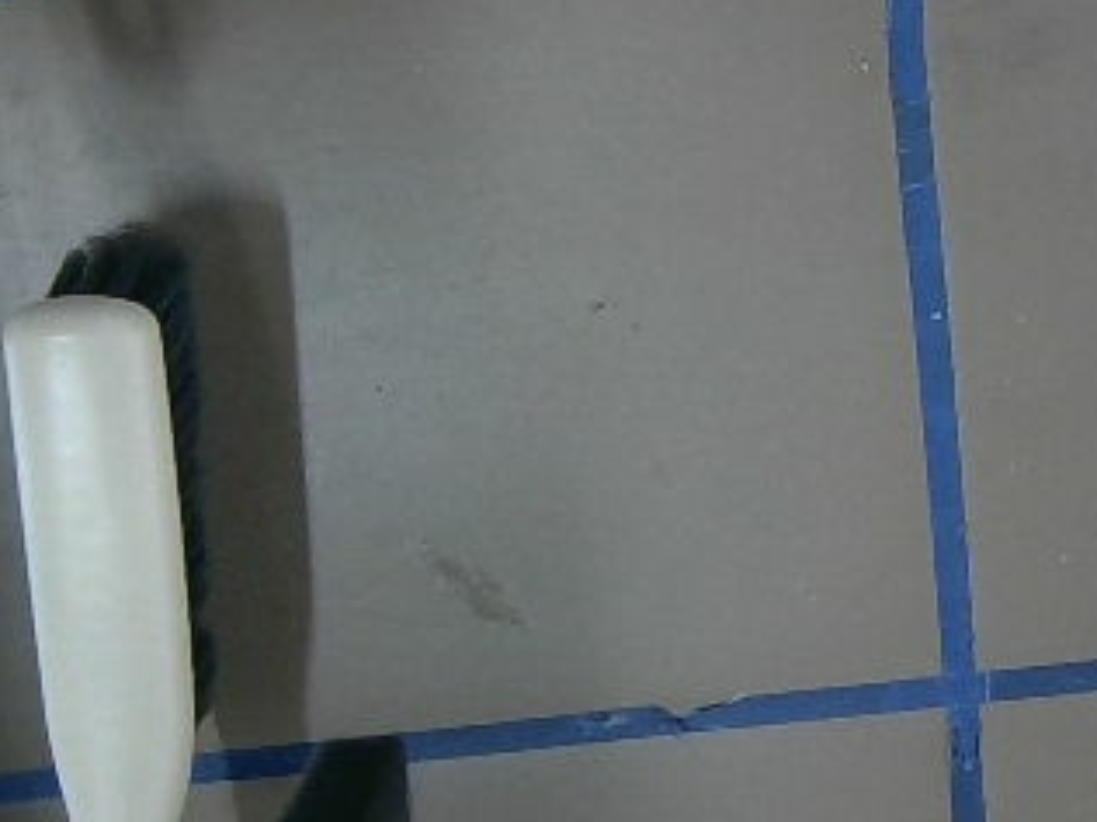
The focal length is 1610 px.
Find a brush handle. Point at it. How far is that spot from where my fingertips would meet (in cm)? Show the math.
Where the fingertips would meet: at (886, 764), depth ≈ 16.0 cm
Brush handle: at (85, 358), depth ≈ 39.8 cm
Ahead = object depth − fingertip depth = 39.8 − 16.0 = 23.8 cm
Right of the fingertips ≈ -18.0 cm
Down from the fingertips ≈ -1.4 cm
Total distance = √(ahead² + right² + down²) = √(23.8² + (-18.0)² + (-1.4)²) = 29.9 cm
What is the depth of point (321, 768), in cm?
13.7
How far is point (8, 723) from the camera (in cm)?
48.0
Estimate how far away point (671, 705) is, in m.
0.482
